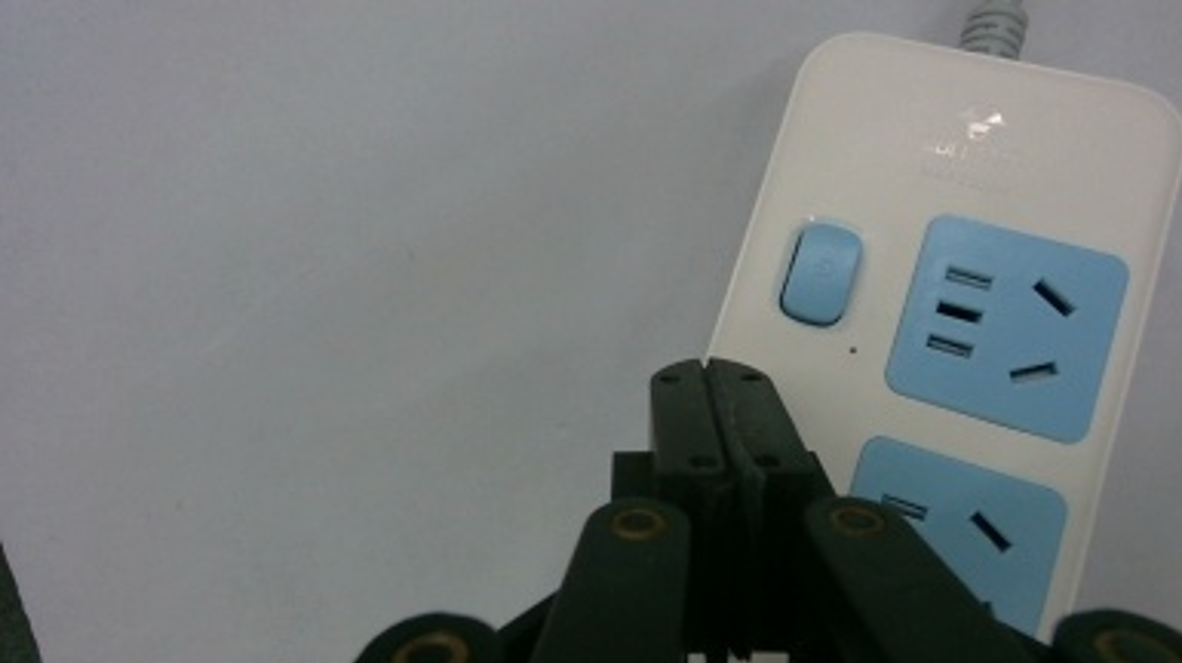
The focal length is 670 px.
Grasp planning: width of the blue switch at pixel (830, 247)?
12 mm
How long is it, the blue switch at pixel (830, 247)?
A) 67 mm
B) 35 mm
C) 19 mm
D) 127 mm
C)
please estimate depth for the blue switch at pixel (830, 247)
A) 121 mm
B) 79 mm
A)
Looking at this photo, what's the depth of the power strip at pixel (947, 271)?
A) 218 mm
B) 119 mm
B)
Say how far the power strip at pixel (947, 271) is from the blue switch at pixel (830, 247).
21 mm
